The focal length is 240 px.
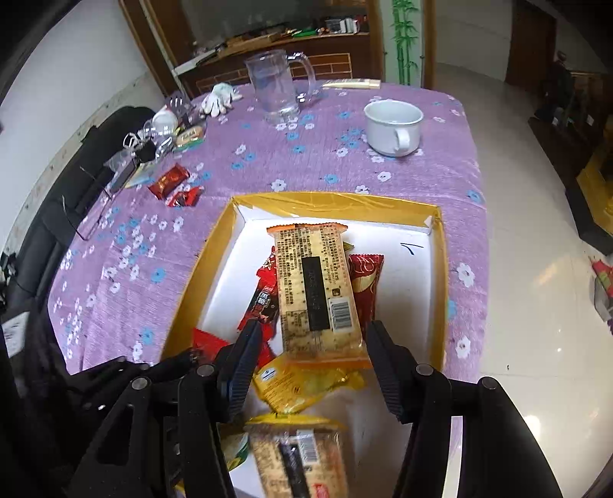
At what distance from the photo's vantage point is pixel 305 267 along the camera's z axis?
187 mm

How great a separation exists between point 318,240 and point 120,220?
18.13 inches

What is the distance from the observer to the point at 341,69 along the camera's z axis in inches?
33.33

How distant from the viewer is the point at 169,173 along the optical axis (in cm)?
37.6

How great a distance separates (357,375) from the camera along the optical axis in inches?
6.56

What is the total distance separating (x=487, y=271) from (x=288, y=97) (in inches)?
17.64

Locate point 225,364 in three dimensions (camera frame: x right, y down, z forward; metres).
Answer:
(-0.032, 0.040, 0.083)

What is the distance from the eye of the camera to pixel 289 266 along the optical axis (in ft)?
0.62

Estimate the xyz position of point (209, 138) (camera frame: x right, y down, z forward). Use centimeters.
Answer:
(-22.1, -28.2, 45.1)

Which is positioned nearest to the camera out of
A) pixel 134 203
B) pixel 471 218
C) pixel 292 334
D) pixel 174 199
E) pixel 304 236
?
pixel 292 334

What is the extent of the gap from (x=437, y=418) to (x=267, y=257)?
0.23 m

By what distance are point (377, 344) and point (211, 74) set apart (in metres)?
1.62

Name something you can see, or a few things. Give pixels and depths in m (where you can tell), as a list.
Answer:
- clear glass jug (276, 88)
- long biscuit pack (318, 287): 0.179 m
- yellow cracker pack (295, 383): 0.163 m
- white mug (395, 128): 0.254 m
- purple flowered tablecloth (307, 161): 0.336 m

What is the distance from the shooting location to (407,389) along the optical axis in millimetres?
66

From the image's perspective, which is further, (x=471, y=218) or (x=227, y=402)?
(x=471, y=218)

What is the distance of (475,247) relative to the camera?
21.3 centimetres

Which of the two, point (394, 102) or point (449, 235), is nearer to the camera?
point (449, 235)

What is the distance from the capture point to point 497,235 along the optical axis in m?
0.96
